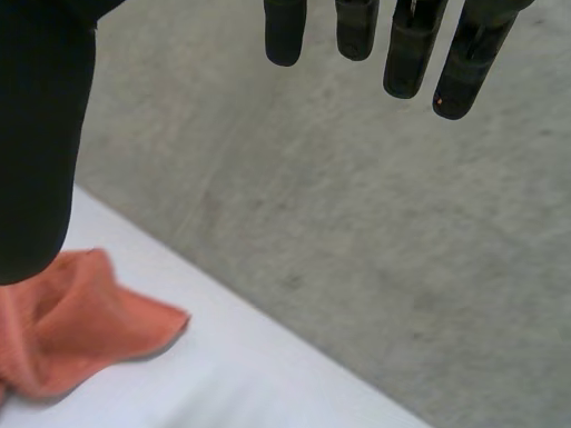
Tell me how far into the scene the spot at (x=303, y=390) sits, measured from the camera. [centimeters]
approx. 59.3 cm
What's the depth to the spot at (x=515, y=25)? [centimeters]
approx. 60.1 cm
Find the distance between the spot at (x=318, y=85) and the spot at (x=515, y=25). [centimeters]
approx. 27.6 cm
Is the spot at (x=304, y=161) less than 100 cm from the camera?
yes
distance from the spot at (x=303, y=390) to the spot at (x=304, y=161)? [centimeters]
approx. 33.4 cm
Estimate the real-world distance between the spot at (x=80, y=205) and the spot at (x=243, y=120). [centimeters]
approx. 31.3 cm
